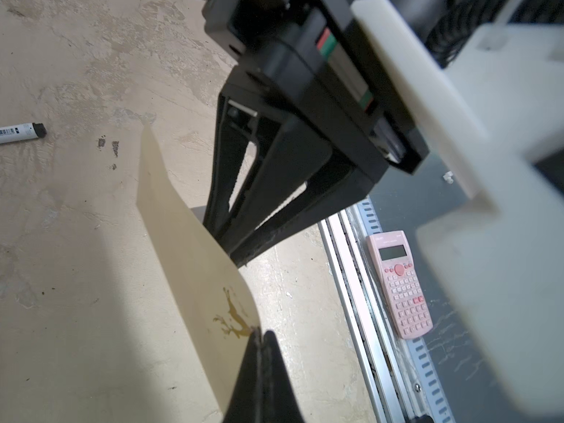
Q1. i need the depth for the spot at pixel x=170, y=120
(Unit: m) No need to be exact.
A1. 0.35 metres

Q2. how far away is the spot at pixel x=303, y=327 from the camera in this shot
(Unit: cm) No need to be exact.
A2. 34 centimetres

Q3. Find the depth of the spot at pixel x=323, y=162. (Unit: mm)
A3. 97 millimetres

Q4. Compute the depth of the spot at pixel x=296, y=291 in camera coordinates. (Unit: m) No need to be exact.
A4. 0.35 metres

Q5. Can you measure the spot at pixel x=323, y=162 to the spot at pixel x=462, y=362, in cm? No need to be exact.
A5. 50 centimetres

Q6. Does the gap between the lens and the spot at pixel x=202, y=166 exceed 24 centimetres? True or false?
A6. True

